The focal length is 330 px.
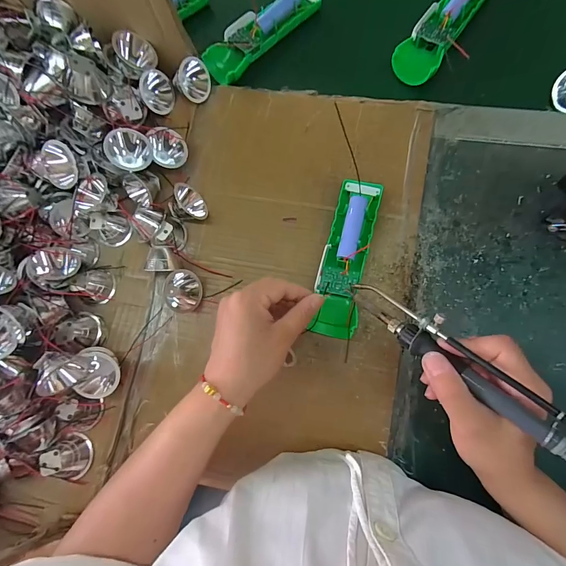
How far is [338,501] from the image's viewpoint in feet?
0.723

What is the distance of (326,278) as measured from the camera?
32.3 cm

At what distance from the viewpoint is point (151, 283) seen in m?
0.366

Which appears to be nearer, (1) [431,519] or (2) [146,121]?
(1) [431,519]

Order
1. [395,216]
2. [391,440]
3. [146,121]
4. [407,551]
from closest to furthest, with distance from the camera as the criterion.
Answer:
[407,551]
[391,440]
[395,216]
[146,121]

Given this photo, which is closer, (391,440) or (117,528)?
(117,528)

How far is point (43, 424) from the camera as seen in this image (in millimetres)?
316

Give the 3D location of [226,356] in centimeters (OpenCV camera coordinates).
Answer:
(-4.4, 5.7, 26.0)

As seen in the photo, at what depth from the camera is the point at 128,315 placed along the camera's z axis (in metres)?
0.362

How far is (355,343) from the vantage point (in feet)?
1.092

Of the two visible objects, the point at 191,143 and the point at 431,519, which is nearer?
the point at 431,519

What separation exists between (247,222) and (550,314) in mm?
318

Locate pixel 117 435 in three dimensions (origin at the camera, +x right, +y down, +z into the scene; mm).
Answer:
(-163, 151, 333)

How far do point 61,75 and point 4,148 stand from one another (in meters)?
0.088

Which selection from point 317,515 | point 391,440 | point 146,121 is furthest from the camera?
point 146,121

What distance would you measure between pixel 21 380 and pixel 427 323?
1.162 feet

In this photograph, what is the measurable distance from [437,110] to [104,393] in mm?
436

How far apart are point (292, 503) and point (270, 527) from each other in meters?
0.020

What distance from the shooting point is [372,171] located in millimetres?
357

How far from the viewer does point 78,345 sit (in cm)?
33.9

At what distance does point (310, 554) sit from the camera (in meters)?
0.183

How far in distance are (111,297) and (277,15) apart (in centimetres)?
36.4

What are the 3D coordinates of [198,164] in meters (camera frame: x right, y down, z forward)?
(-0.095, -0.134, 0.387)
